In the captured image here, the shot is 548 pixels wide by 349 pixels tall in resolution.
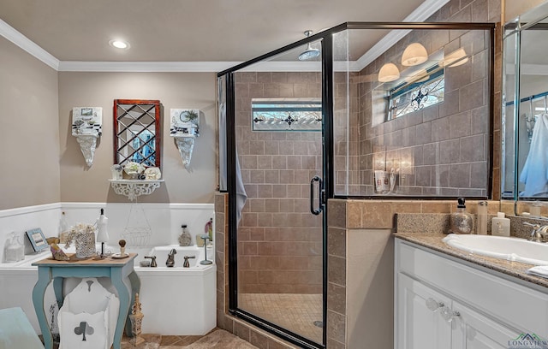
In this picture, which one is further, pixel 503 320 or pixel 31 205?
pixel 31 205

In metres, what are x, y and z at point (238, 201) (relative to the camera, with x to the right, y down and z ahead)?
(-0.31, 0.23, 2.48)

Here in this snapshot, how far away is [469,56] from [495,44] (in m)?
0.13

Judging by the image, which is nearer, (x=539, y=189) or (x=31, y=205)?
(x=539, y=189)

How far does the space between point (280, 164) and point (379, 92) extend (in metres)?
1.16

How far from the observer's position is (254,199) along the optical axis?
270 cm

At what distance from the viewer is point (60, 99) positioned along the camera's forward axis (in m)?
3.06

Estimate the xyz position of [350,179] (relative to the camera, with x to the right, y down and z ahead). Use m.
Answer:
(0.46, 0.03, 1.73)

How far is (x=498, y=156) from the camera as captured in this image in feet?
5.28

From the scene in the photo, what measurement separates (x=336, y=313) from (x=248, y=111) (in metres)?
1.78

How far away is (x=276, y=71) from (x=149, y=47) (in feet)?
4.13

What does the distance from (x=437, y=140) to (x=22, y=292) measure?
3.20 metres

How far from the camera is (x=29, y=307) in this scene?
2.22m

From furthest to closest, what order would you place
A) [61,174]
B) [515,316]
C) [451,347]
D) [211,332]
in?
[61,174]
[211,332]
[451,347]
[515,316]

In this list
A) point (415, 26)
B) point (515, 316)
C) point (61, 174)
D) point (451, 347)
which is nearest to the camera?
point (515, 316)

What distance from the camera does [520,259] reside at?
1027mm

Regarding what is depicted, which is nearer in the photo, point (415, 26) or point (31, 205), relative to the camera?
point (415, 26)

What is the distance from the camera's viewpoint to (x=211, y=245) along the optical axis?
2861mm

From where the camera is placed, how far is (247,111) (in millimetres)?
2596

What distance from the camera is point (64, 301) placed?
78.5 inches

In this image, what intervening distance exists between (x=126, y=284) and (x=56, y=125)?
2043 mm

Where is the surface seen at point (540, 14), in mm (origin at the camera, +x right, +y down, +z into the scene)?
(1294, -775, 1387)

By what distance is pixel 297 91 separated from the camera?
2.58 meters
